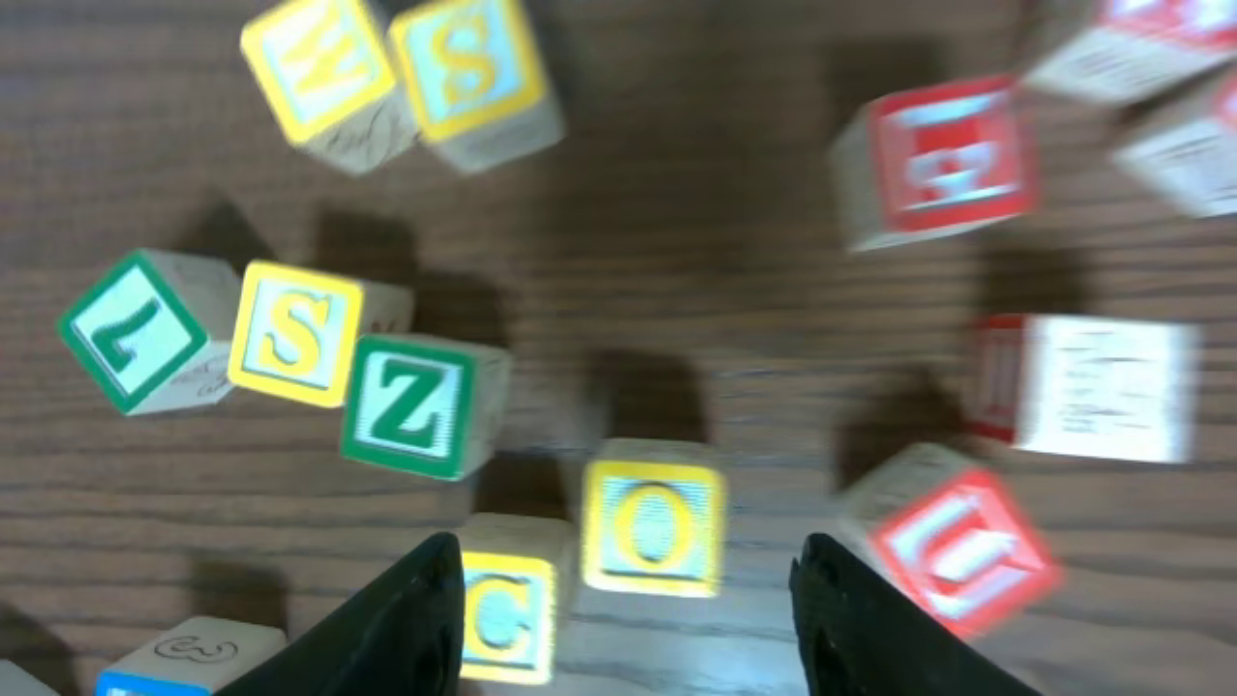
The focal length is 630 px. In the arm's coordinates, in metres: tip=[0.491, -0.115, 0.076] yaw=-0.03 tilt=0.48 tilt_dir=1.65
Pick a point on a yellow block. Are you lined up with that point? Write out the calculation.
Yellow block: pixel (654, 501)
Spot straight below the gripper: (630, 503)
Offset right in the picture: about 0.005 m
Offset up in the picture: about 0.001 m
Picture right, in the arm's axes = (cos(yaw), sin(yaw)) = (cos(-0.03), sin(-0.03)) = (1.000, -0.030)
Picture up, in the arm's axes = (-sin(yaw), cos(yaw)) = (0.030, 1.000)
Move = offset right * picture right + offset up * picture up = 0.005 * (1.000, -0.030) + 0.001 * (0.030, 1.000) = (0.005, 0.001) m
New position = tip + move = (0.491, -0.115) + (0.005, 0.001) = (0.496, -0.114) m
Distance to move = sqrt(0.005^2 + 0.001^2) = 0.005 m
Lined up (within 0.02 m)? 0.005 < 0.02, so yes
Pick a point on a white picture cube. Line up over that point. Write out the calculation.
White picture cube: pixel (1079, 377)
Spot straight below the gripper: (630, 503)
Offset right in the picture: about 0.096 m
Offset up in the picture: about 0.030 m
Picture right, in the arm's axes = (cos(yaw), sin(yaw)) = (cos(-0.03), sin(-0.03)) = (1.000, -0.030)
Picture up, in the arm's axes = (-sin(yaw), cos(yaw)) = (0.030, 1.000)
Move = offset right * picture right + offset up * picture up = 0.096 * (1.000, -0.030) + 0.030 * (0.030, 1.000) = (0.097, 0.027) m
New position = tip + move = (0.491, -0.115) + (0.097, 0.027) = (0.588, -0.088) m
Distance to move = sqrt(0.097^2 + 0.027^2) = 0.101 m
Lined up to begin with (within 0.02 m)? 0.101 >= 0.02, so no
